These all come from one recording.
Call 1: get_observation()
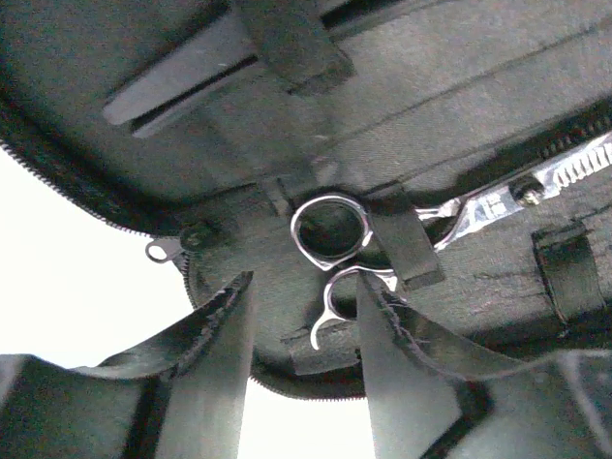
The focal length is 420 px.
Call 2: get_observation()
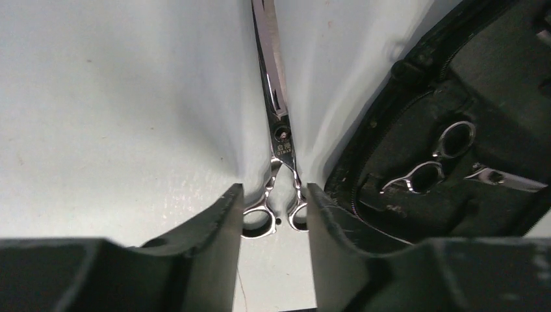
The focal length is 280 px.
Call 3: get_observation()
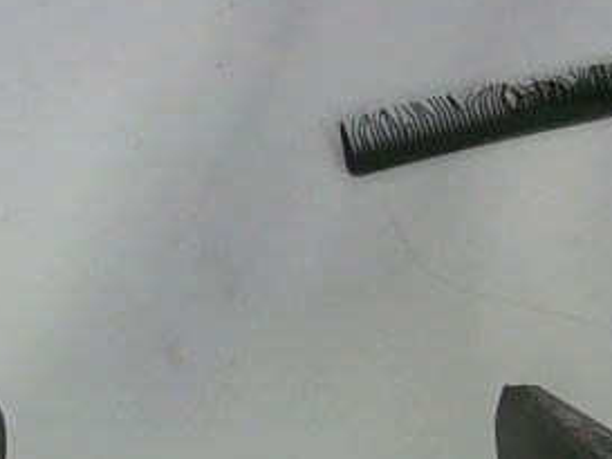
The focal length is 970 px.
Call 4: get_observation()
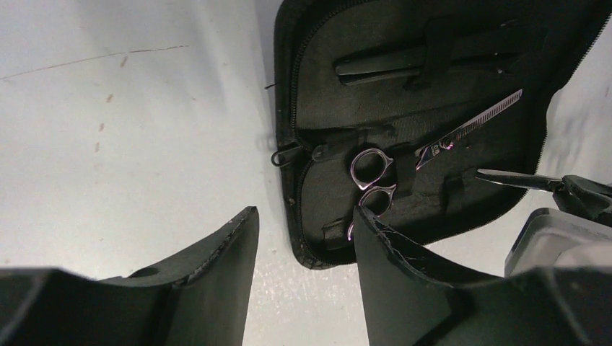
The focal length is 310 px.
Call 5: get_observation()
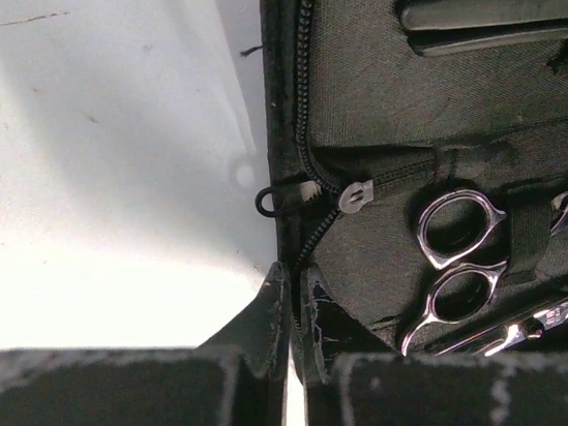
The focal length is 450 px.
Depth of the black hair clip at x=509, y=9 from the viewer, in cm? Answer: That's 11.0 cm.
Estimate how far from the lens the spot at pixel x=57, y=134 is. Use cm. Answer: Depth: 12.4 cm.
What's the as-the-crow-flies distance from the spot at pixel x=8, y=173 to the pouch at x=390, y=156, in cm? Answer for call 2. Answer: I get 19.3 cm.
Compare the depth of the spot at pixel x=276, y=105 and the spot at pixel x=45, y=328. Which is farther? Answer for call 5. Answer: It would be the spot at pixel x=45, y=328.
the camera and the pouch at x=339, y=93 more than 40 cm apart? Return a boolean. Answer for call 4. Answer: False
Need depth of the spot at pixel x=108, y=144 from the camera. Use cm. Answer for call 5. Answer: I'd estimate 12.7 cm.
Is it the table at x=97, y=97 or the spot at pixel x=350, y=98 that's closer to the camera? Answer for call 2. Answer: Closer: the table at x=97, y=97
